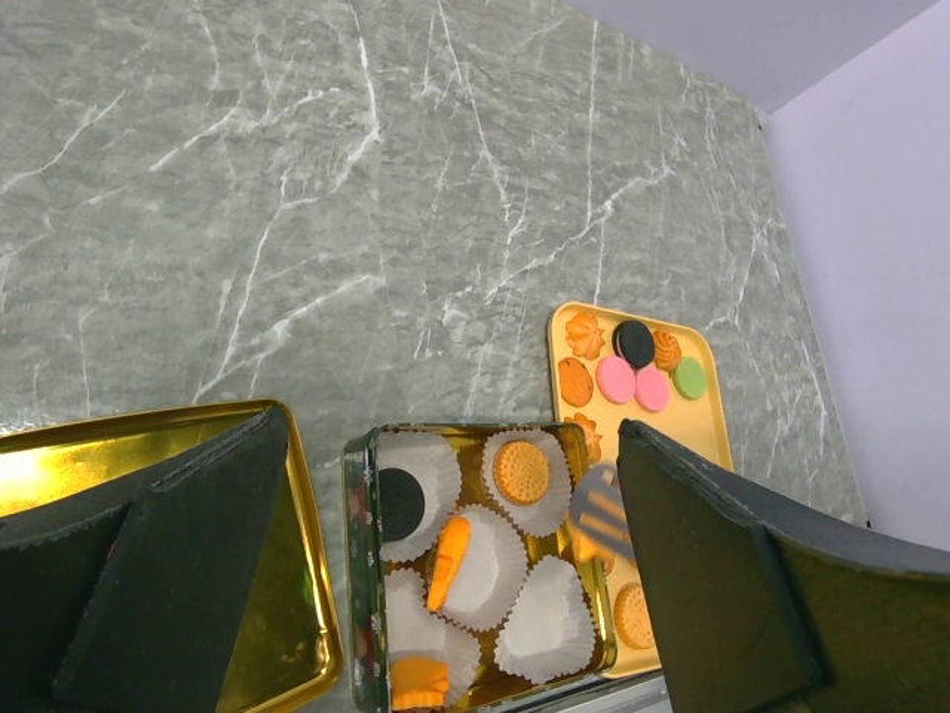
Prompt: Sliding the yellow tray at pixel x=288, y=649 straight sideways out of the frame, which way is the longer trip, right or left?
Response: right

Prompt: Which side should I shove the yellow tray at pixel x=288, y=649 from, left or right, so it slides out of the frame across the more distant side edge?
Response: left

